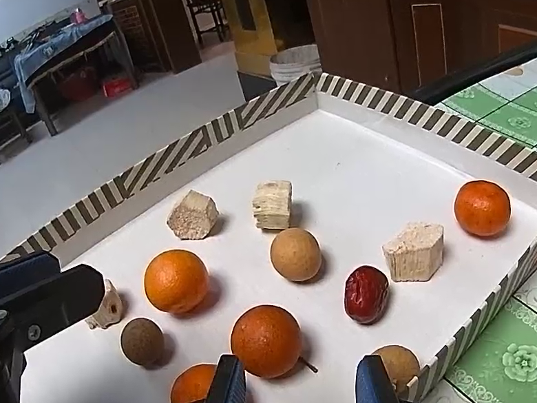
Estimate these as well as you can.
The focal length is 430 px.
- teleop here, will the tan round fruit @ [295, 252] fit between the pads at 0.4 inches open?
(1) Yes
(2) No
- (2)
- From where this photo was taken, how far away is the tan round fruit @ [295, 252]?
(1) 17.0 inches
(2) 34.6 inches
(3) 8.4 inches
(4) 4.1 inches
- (3)
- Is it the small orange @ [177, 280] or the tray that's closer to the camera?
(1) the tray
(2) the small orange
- (2)
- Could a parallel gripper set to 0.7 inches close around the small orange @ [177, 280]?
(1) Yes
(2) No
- (2)
